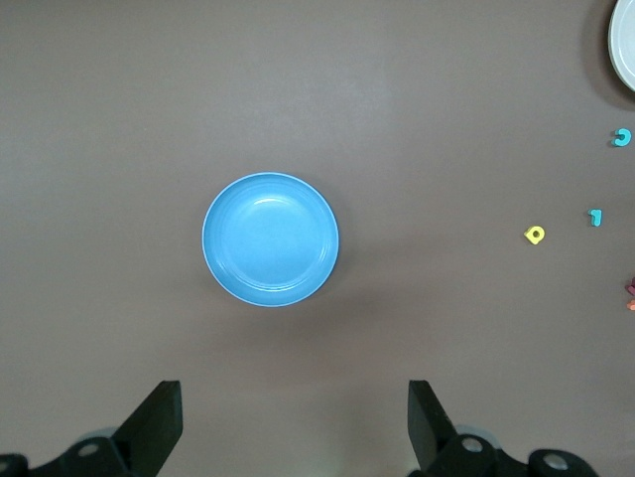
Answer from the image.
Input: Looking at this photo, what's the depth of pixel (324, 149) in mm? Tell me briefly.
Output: Close to 562 mm.
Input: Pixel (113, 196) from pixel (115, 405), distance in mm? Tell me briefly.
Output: Around 341 mm, point to point.
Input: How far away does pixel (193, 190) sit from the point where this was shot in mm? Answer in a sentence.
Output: That's 568 mm.
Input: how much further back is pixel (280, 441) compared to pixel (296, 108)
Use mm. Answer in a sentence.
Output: The gap is 90 mm.
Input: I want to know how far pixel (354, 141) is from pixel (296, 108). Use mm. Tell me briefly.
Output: Approximately 96 mm.
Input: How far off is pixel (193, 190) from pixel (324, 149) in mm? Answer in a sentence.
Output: I'd say 202 mm.
